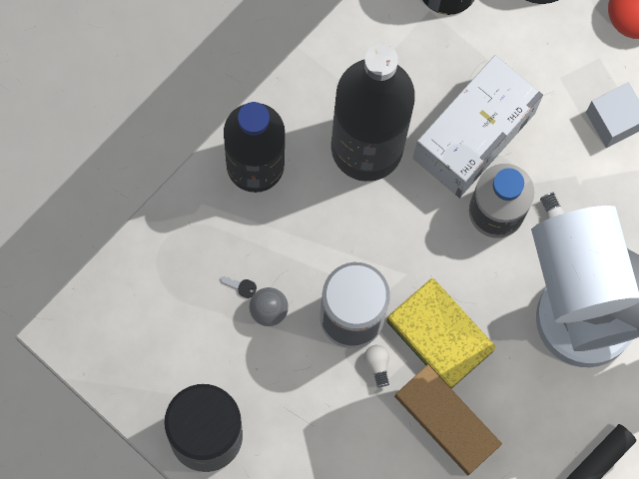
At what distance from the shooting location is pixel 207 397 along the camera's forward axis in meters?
2.045

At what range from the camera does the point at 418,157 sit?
2192 millimetres

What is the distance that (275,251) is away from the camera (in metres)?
2.191

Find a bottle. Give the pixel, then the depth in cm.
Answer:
(501, 201), 210.2 cm

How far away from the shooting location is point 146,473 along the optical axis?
276.7cm

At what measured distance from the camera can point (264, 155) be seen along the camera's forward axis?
6.814ft

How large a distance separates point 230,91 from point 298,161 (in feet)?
2.259

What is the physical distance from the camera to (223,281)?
218.0 cm

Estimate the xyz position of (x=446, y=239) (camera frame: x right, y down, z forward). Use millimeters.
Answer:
(132, 1, 2197)

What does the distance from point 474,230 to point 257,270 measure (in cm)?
23.0

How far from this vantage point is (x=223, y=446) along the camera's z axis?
80.13 inches

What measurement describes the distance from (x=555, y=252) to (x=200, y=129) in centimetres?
110.3

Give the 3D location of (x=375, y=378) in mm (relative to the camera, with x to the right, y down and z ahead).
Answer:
(57, 141, 2150)

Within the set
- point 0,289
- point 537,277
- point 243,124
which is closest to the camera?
point 243,124

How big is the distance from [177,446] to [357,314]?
0.706 feet

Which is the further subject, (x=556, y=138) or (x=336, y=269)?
(x=556, y=138)

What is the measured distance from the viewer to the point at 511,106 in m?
2.156
